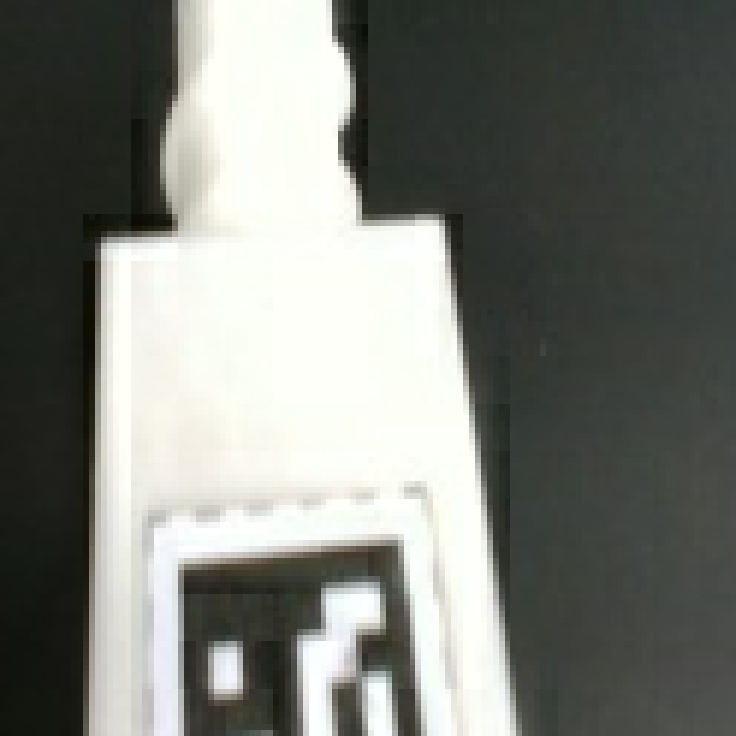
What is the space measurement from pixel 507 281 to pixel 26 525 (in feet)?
0.234

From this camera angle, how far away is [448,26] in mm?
160

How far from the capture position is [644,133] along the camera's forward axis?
156 mm

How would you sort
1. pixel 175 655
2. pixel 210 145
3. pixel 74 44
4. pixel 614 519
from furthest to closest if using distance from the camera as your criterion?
1. pixel 74 44
2. pixel 614 519
3. pixel 210 145
4. pixel 175 655

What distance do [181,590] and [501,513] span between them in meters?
0.058

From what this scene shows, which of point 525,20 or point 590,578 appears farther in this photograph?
point 525,20

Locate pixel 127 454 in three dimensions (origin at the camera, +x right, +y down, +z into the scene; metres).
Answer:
(-0.022, 0.004, 0.084)

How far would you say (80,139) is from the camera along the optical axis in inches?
5.61

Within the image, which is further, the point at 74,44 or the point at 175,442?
the point at 74,44

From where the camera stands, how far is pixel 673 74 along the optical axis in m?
0.161

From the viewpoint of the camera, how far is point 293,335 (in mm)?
91

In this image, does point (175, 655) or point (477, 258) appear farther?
point (477, 258)

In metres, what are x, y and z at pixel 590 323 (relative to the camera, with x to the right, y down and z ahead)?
(0.032, -0.004, 0.141)

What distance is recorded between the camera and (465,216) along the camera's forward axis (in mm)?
145

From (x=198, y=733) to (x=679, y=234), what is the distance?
99 millimetres

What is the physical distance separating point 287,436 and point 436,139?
2.78 inches

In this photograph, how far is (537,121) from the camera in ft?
0.506

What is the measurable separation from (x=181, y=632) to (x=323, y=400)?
1.9 cm

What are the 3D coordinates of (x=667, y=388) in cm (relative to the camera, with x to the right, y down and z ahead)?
(4.2, 0.2, 13.8)

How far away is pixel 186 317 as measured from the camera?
90 mm

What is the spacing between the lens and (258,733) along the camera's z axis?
0.076 m

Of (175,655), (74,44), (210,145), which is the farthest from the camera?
(74,44)
